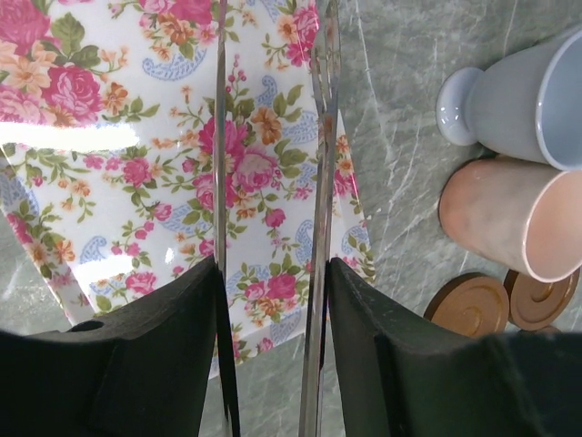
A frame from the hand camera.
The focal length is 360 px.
From the lens, the spot at (305, 243) is about 281 mm away.
The Euclidean distance from the spot at (233, 175) to the spot at (387, 180) measures 132 mm.
Taking depth into account, the spot at (503, 145) and the spot at (305, 243) are 161 mm apart.
In this image, the spot at (233, 175) is behind the spot at (76, 172) by roughly 33 mm.
The image puts the spot at (503, 145) at a depth of 253 mm.
